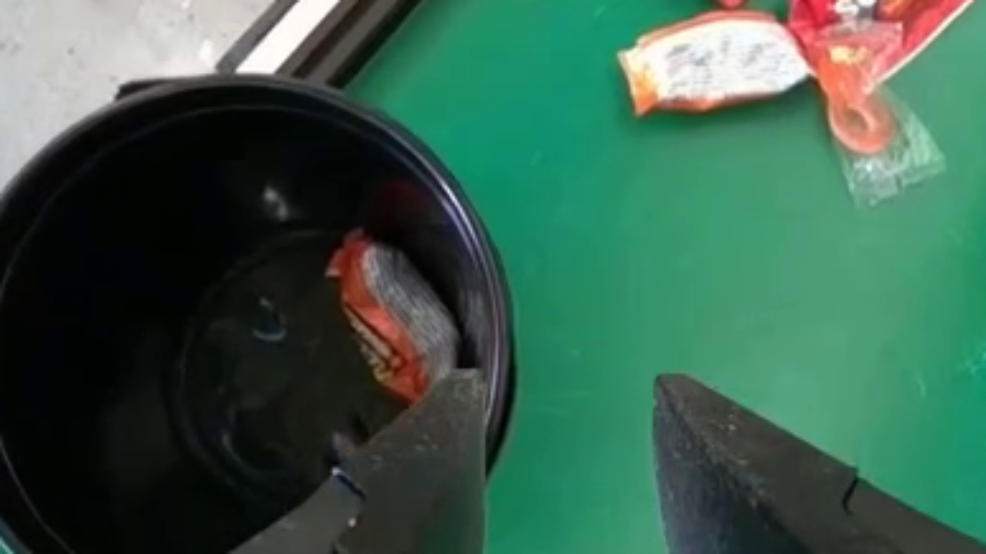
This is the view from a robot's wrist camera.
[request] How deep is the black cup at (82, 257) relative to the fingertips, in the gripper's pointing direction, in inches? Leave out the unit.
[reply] 5.6
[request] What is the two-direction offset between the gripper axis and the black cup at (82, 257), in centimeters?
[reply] left 13.9, then down 2.9
